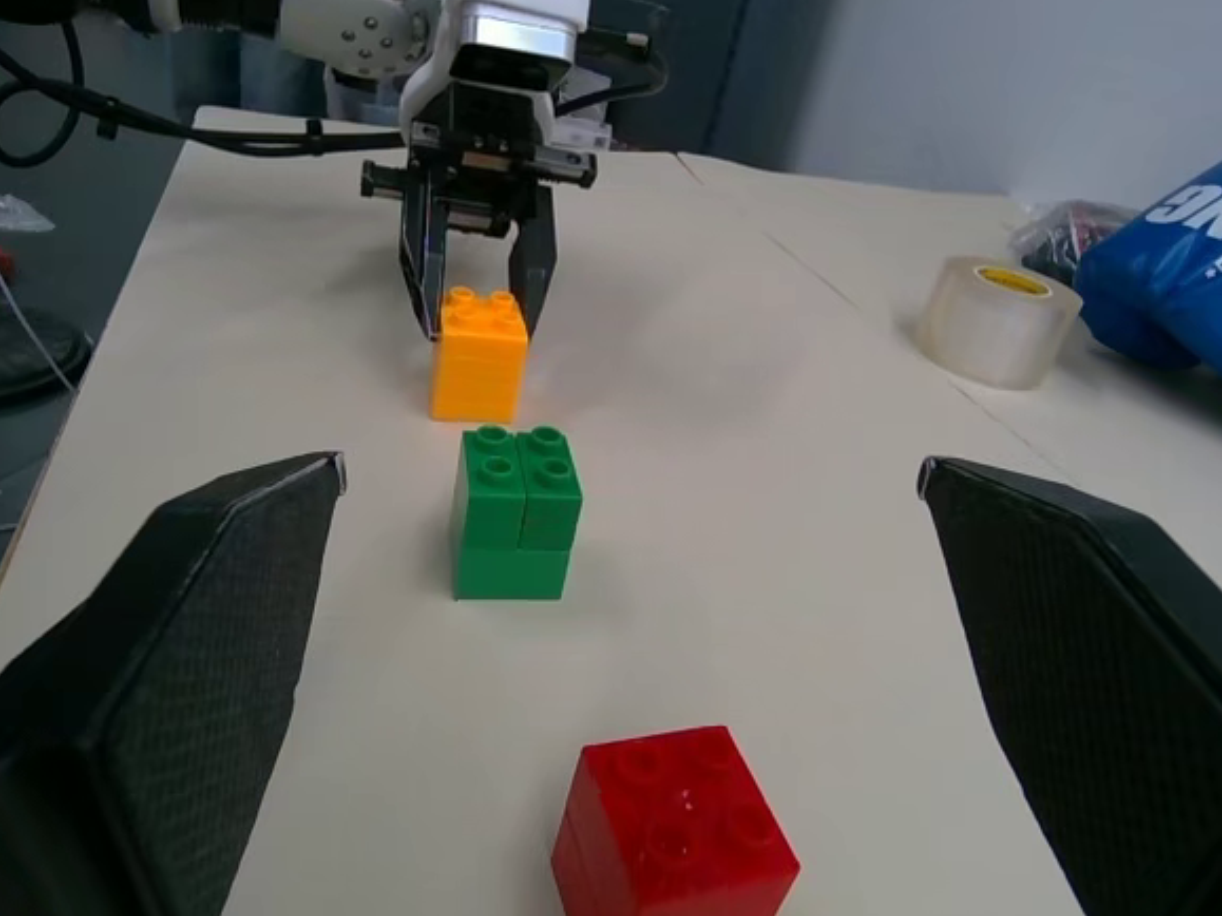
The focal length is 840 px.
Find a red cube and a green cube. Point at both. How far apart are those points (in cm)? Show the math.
Red cube: at (670, 843), depth ≈ 14.1 cm
Green cube: at (543, 448), depth ≈ 23.7 cm
Difference across the image ≈ 6.9 cm
Depth difference = 23.7 − 14.1 = 9.6 cm
Total distance = √(difference across the image² + depth difference²) = √(6.9² + 9.6²) = 11.8 cm
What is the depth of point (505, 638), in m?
0.22
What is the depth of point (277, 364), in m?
0.32
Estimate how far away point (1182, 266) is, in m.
0.45
